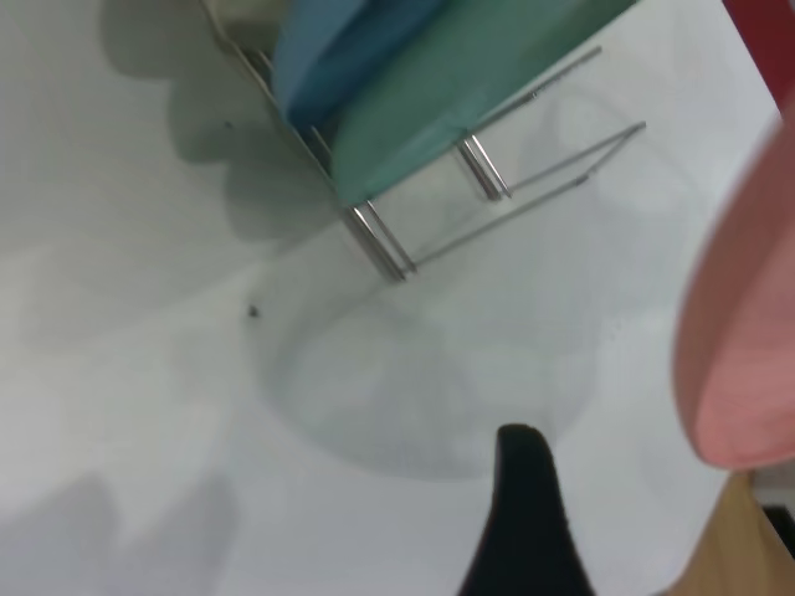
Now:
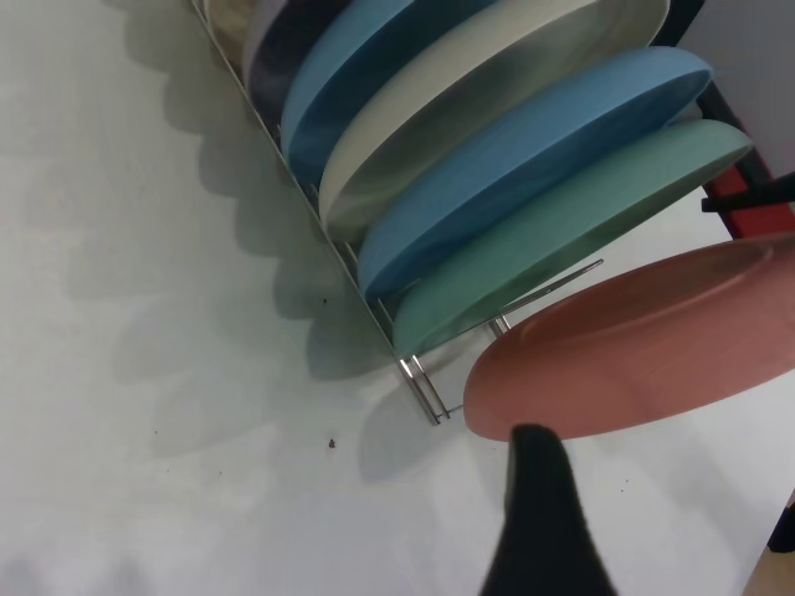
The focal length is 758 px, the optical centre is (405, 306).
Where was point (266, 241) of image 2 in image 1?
[152, 59]
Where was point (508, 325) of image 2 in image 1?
[484, 153]
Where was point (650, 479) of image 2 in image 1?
[651, 319]
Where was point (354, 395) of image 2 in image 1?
[292, 254]
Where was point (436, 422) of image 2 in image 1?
[401, 279]
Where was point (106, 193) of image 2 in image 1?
out of view
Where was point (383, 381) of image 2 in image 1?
[327, 234]
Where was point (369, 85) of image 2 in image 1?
out of view
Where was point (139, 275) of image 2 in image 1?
out of view
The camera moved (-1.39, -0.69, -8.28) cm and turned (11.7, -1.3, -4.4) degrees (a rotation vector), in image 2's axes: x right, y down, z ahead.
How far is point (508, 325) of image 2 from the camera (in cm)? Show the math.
In image 1: (484, 153)
Lens distortion: small
With the camera's turn undone = (484, 153) rotated by (-11.7, 1.3, 4.4) degrees = (505, 316)
Parallax in y = 316 - 325 = -9 px, too small to triangulate
Estimated depth ≈ 49.0 cm
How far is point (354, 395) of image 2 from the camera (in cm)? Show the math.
In image 1: (292, 254)
Lens distortion: small
With the camera's turn undone = (292, 254) rotated by (-11.7, 1.3, 4.4) degrees = (307, 401)
Parallax in x = 307 - 354 = -47 px
Pixels from centre = 307 - 405 = -98 px
Depth = (focal length · move right - pixels from centre · move ahead) / parallax = (758 · (-1.39) - (-98) · (-8.28)) / (-47) = (-1053.62 - 811.44) / (-47) = -1865.06 / (-47) = 39.7 cm
